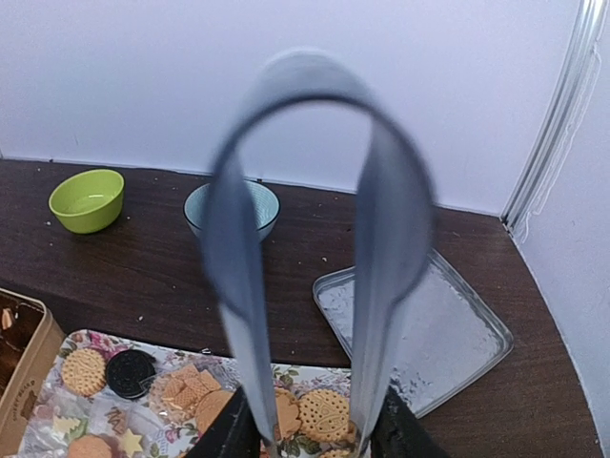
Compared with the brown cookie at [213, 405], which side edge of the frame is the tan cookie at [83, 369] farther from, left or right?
right
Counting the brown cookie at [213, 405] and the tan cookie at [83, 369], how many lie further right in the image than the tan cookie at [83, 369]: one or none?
one
